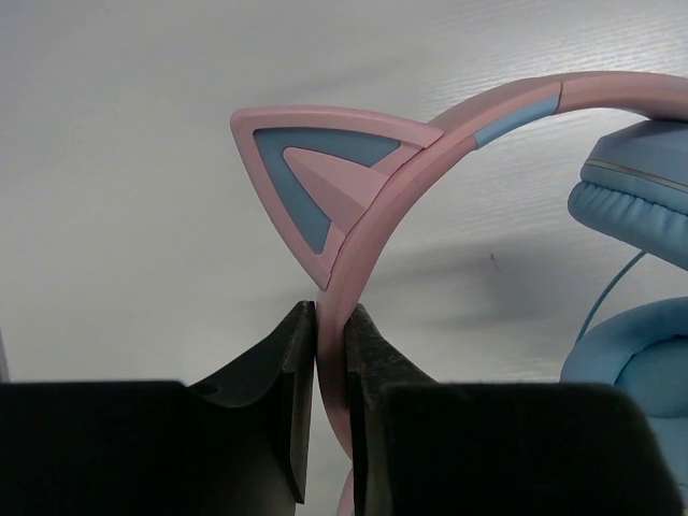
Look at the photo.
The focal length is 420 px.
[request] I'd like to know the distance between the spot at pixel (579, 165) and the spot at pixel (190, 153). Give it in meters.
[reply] Straight line: 0.280 m.
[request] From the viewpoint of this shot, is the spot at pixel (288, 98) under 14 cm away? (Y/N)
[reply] N
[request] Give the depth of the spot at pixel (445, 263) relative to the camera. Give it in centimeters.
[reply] About 29.5 cm.
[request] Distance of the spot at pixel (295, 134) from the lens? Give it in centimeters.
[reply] The camera is 10.3 cm from the spot at pixel (295, 134).
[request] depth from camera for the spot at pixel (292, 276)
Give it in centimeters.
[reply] It's 31.7 cm away.
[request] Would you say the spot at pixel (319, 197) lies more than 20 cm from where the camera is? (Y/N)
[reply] N
